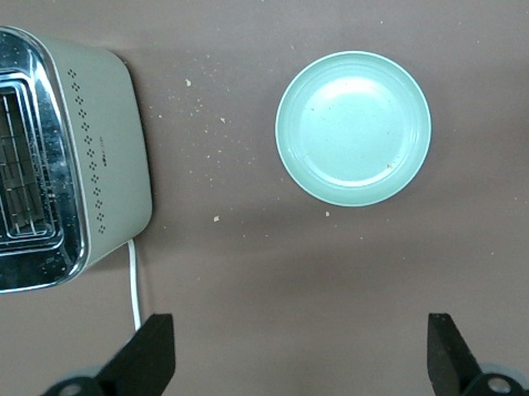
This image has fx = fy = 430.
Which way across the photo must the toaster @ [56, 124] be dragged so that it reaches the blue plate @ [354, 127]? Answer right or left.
Right
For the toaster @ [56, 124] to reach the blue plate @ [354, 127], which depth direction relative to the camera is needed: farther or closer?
Farther
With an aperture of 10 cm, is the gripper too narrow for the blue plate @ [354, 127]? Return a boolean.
True
